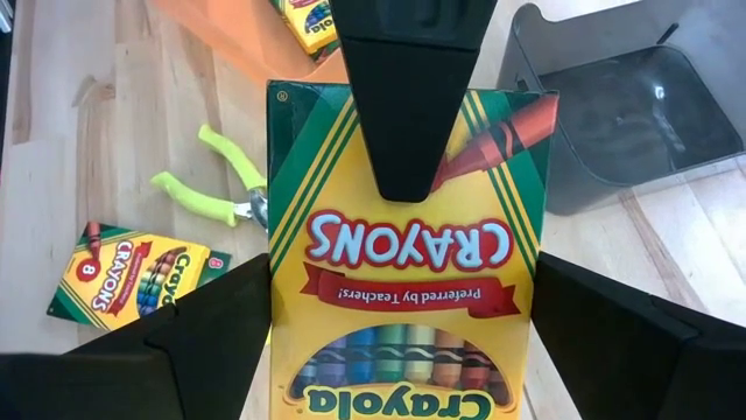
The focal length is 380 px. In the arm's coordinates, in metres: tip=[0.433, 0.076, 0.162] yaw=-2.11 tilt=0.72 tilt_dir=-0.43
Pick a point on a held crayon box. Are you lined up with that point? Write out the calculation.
Held crayon box: pixel (350, 245)
Going straight down, the gripper lands at: (408, 272)
Error right in the picture ≈ -0.013 m
Error up in the picture ≈ 0.003 m
Picture right, in the arm's axes = (cos(yaw), sin(yaw)) = (cos(-2.11), sin(-2.11)) = (-0.513, -0.858)
Picture up, in the arm's axes = (-sin(yaw), cos(yaw)) = (0.858, -0.513)
Move = error right × picture right + error up × picture up = -0.013 × (-0.513, -0.858) + 0.003 × (0.858, -0.513) = (0.009, 0.010) m
New position = tip + move = (0.433, 0.076) + (0.009, 0.010) = (0.442, 0.086) m
Length of the move = √(0.009² + 0.010²) = 0.013 m
Lined up (within 0.02 m)? 0.013 < 0.02, so yes
